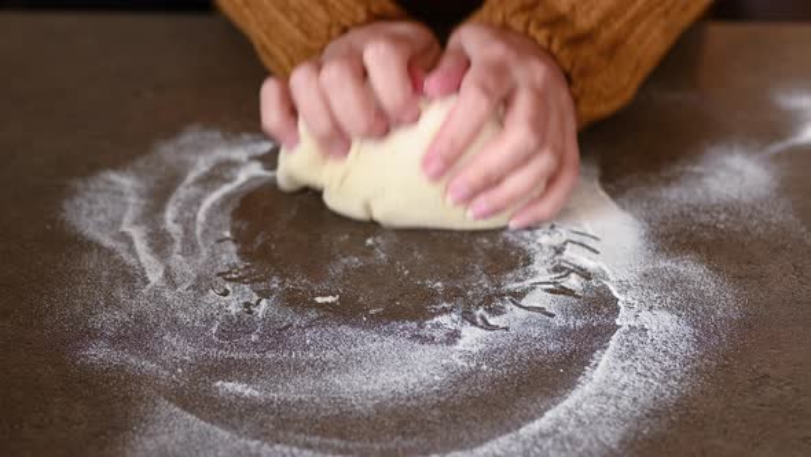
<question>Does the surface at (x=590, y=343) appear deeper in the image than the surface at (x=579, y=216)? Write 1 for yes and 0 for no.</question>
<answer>0</answer>
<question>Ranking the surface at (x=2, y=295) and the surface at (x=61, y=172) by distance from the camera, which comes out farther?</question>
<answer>The surface at (x=61, y=172)</answer>
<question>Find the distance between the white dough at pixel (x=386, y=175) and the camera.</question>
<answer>Approx. 68.7 cm</answer>
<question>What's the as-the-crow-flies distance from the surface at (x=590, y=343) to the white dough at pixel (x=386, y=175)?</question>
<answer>Approx. 14.7 cm</answer>
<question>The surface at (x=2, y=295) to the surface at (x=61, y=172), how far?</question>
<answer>Approx. 12.5 cm</answer>
